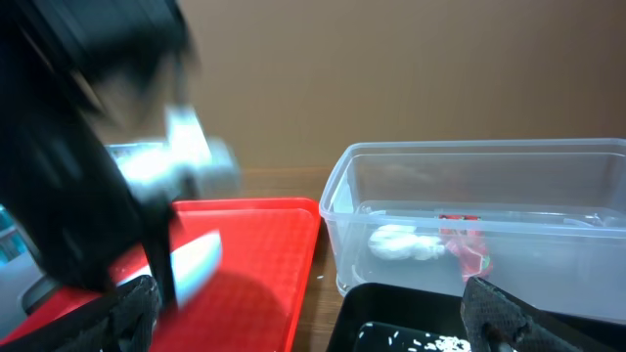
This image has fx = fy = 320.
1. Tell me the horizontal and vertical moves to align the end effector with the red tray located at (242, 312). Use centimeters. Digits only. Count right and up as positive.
-7.1, -19.3
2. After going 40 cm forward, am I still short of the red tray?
nope
